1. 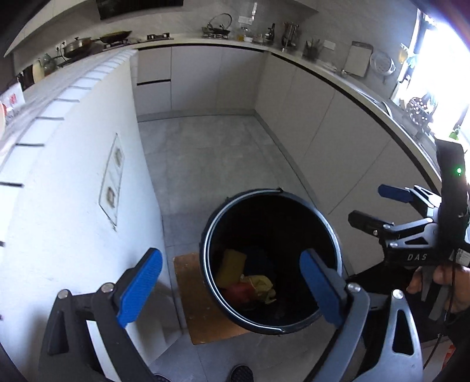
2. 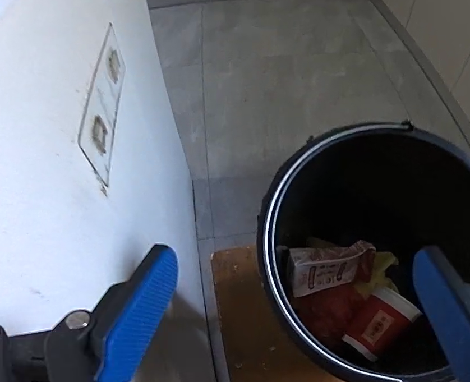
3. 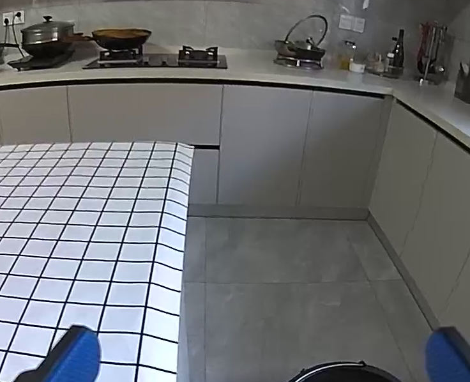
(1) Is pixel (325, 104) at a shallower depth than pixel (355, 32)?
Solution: yep
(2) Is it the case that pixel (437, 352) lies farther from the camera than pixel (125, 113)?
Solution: nope
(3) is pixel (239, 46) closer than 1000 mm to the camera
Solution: nope
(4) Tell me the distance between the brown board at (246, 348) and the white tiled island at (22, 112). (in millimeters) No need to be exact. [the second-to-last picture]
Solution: 395
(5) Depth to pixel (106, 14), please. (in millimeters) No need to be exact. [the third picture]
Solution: 2063
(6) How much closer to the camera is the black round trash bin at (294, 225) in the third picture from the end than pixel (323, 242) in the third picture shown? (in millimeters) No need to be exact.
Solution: 1635
